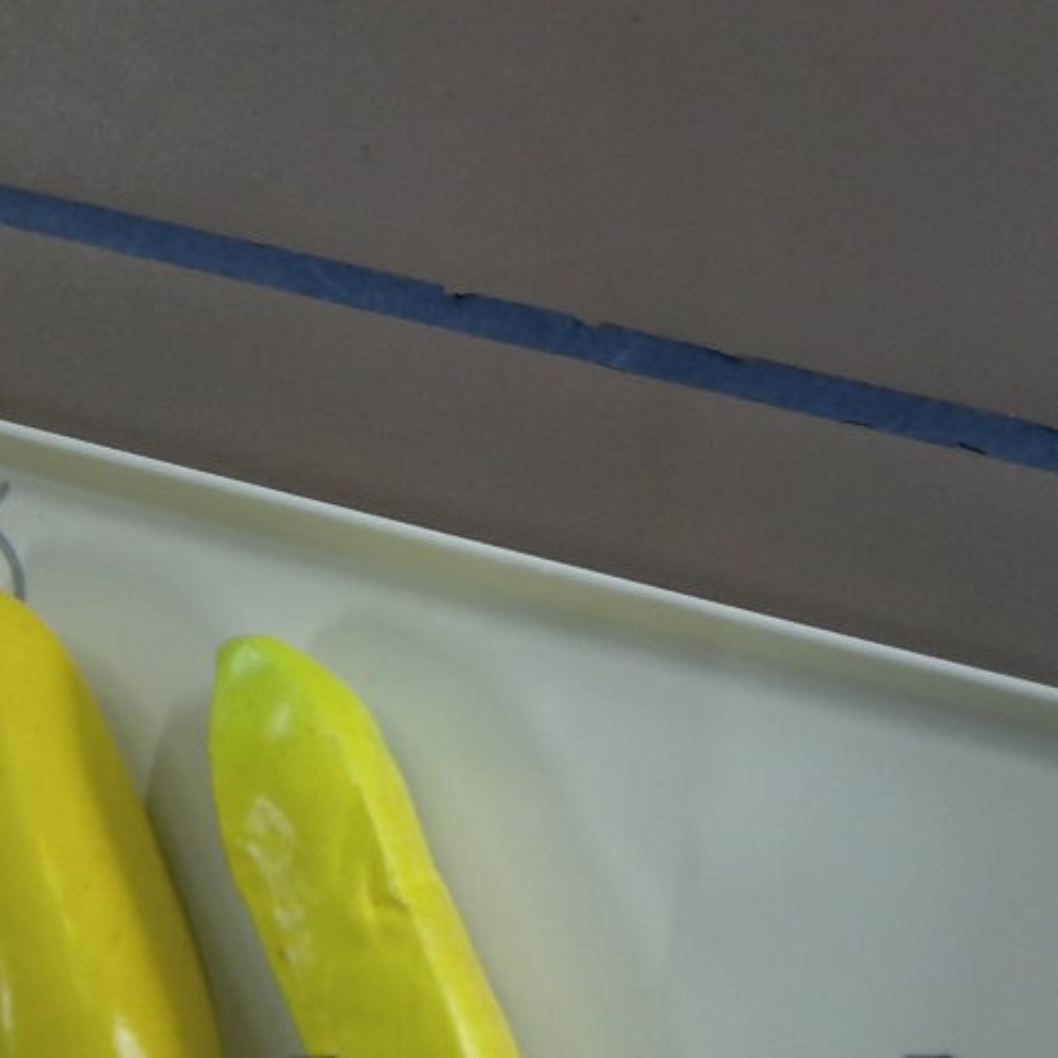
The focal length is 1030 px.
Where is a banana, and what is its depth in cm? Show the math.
Pixel: (378, 970)
Edge pixels: (246, 902), (420, 827)
Apparent span = √((420 - 246)² + (902 - 827)²) = 189 px
Physical span ≈ 3.3 cm
Depth = focal length × physical span / apparent span = 1030 × 3.3 / 189 = 18.0 cm
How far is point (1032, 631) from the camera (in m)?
0.216
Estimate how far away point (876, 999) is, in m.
0.200
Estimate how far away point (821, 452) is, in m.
0.225
